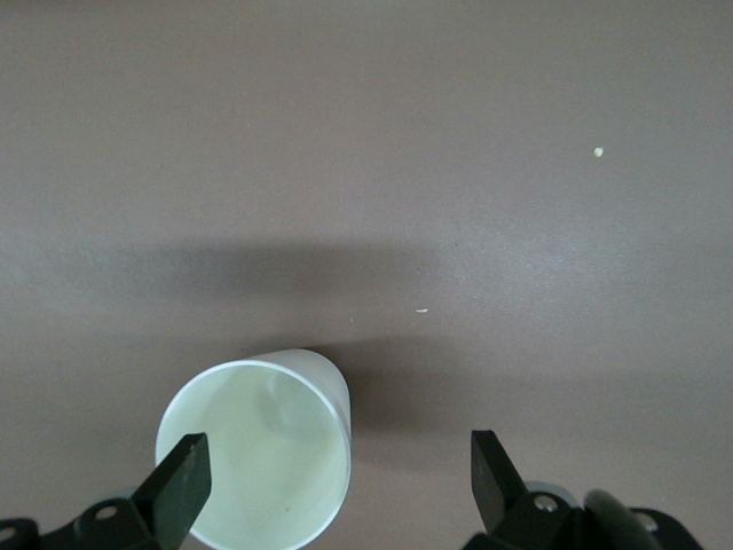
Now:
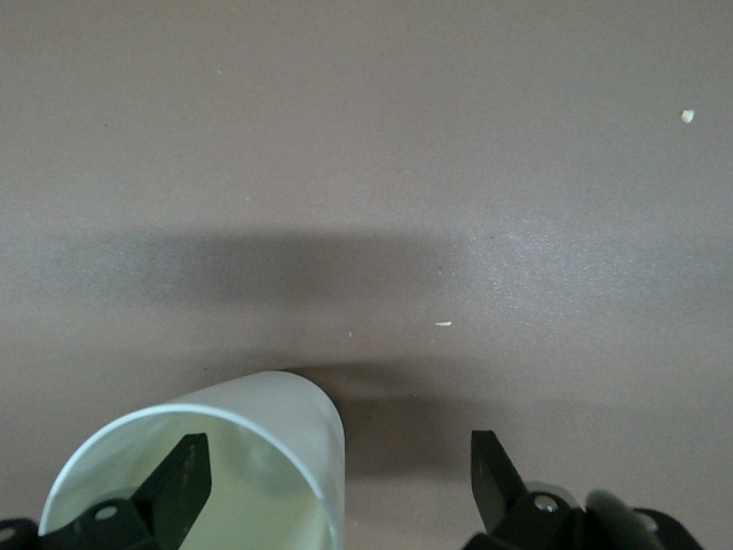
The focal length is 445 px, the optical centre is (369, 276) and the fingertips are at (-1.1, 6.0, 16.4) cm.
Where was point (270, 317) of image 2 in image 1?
[291, 309]
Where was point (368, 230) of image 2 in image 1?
[363, 241]
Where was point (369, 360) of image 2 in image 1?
[366, 340]
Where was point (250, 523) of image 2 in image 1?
[281, 462]
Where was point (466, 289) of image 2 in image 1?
[438, 284]
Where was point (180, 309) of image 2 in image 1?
[222, 305]
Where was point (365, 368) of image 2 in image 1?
[364, 346]
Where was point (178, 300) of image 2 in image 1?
[220, 298]
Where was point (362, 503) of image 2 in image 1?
[364, 449]
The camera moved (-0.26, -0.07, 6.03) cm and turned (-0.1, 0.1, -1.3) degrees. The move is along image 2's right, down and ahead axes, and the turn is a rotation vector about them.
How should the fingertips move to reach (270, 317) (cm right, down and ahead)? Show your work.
Same point in image 1: (291, 309)
Lens distortion: small
Without the rotation = (291, 309) rotated by (0.1, -0.1, 1.3) degrees = (289, 306)
Shift in x = 289 − 270 = 19 px
Pixels from centre = 289 − 369 = -80 px
Depth = (focal length × move right − pixels from centre × move ahead) / shift = (445 × (-0.26) − (-80) × 6.03) / 19 = (-115.7 − (-482.4)) / 19 = 366.7 / 19 = 19.3 cm
Right of the camera = (x − centre x) × depth / focal length = (270 − 369) × 19.3 / 445 = -4.3 cm
Down from the camera = (y − centre y) × depth / focal length = (317 − 276) × 19.3 / 445 = 1.8 cm
Offset = (right, down, depth) − fingertips = (-4.3, 1.8, 19.3) − (-1.1, 6.0, 16.4) = (-3.2, -4.2, 2.9) cm
Between the fingers? no
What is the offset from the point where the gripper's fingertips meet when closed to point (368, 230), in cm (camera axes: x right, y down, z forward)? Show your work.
Same point in image 1: (363, 241)
Lens distortion: small, but the shift is too small to rely on once the turn is undone
Depth ≈ 18.3 cm
Right of the camera = (x − centre x) × depth / focal length = (368 − 369) × 18.3 / 445 = 0.0 cm
Down from the camera = (y − centre y) × depth / focal length = (230 − 276) × 18.3 / 445 = -1.9 cm
Offset = (right, down, depth) − fingertips = (0.0, -1.9, 18.3) − (-1.1, 6.0, 16.4) = (1.1, -7.9, 1.9) cm
Between the fingers? no
